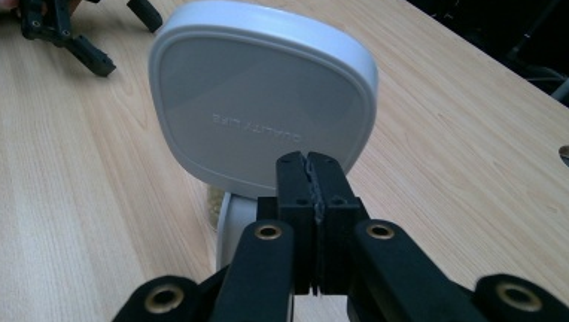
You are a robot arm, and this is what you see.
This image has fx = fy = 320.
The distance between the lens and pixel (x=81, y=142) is 27.0 cm.
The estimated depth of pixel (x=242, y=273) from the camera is 6.0 cm.
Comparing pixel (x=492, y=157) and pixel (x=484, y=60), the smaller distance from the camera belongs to pixel (x=492, y=157).
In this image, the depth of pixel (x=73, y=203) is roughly 23.6 cm.
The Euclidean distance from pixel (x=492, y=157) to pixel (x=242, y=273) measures 35.9 cm.
